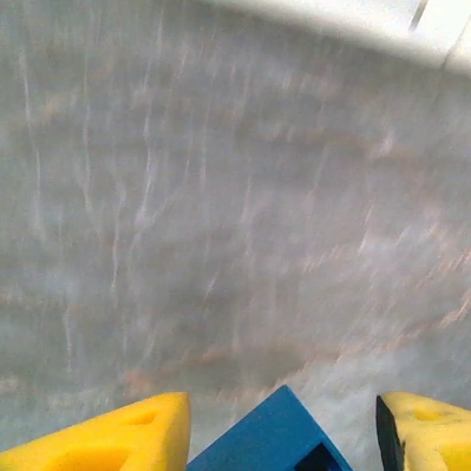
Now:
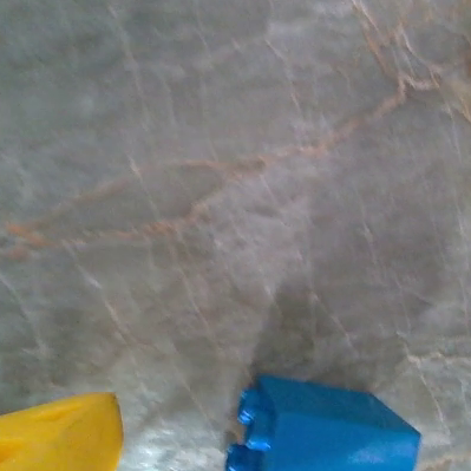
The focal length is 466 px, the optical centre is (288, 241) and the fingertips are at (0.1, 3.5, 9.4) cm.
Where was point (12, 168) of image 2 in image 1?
[142, 329]
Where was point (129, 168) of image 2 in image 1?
[231, 341]
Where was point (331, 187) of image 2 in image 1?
[391, 382]
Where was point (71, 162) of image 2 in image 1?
[187, 330]
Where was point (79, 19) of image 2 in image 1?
[218, 217]
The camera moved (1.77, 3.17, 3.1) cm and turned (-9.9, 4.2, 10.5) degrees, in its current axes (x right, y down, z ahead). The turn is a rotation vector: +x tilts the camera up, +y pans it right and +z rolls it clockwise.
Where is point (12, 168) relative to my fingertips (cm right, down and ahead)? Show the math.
In image 1: (142, 329)
Lens distortion: small
Corrected for the turn = (142, 329) rotated by (9.9, -4.2, -10.5) degrees = (119, 277)
Disparity in y = 277 - 168 = 109 px
Pixels from centre = 277 - 241 = 36 px
Depth = (focal length * move down - pixels from centre * move ahead) / disparity = (466 * 3.17 - 36 * 3.1) / 109 = (1477.22 - 111.6) / 109 = 1365.62 / 109 = 12.5 cm
Right of the camera = (x - centre x) * depth / focal length = (12 - 288) * 12.5 / 466 = -7.4 cm
Down from the camera = (y - centre y) * depth / focal length = (168 - 241) * 12.5 / 466 = -2.0 cm
From the fingertips = (right, down, depth) - fingertips = (-7.4, -2.0, 12.5) - (0.1, 3.5, 9.4) = (-7.5, -5.5, 3.1) cm
Between the fingers? no
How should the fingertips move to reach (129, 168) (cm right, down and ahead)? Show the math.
In image 1: (231, 341)
Lens distortion: small
Corrected for the turn = (231, 341) rotated by (9.9, -4.2, -10.5) degrees = (210, 272)
Disparity in y = 272 - 168 = 104 px
Pixels from centre = 272 - 241 = 31 px
Depth = (focal length * move down - pixels from centre * move ahead) / disparity = (466 * 3.17 - 31 * 3.1) / 104 = (1477.22 - 96.1) / 104 = 1381.12 / 104 = 13.3 cm
Right of the camera = (x - centre x) * depth / focal length = (129 - 288) * 13.3 / 466 = -4.5 cm
Down from the camera = (y - centre y) * depth / focal length = (168 - 241) * 13.3 / 466 = -2.1 cm
From the fingertips = (right, down, depth) - fingertips = (-4.5, -2.1, 13.3) - (0.1, 3.5, 9.4) = (-4.6, -5.6, 3.9) cm
Between the fingers? no
